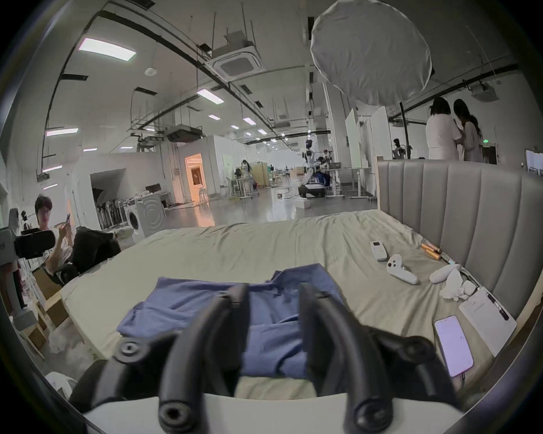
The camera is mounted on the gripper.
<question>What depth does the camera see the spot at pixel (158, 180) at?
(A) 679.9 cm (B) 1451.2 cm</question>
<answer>(A) 679.9 cm</answer>
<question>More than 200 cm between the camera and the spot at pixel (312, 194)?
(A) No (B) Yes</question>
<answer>(B) Yes</answer>
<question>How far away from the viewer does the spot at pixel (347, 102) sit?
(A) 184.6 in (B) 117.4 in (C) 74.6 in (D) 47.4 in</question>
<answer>(A) 184.6 in</answer>
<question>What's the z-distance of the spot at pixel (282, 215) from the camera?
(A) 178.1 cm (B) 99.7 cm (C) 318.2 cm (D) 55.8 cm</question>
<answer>(C) 318.2 cm</answer>
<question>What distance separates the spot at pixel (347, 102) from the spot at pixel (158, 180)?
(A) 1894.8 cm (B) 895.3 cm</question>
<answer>(B) 895.3 cm</answer>
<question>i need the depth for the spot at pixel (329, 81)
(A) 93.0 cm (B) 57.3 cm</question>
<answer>(A) 93.0 cm</answer>
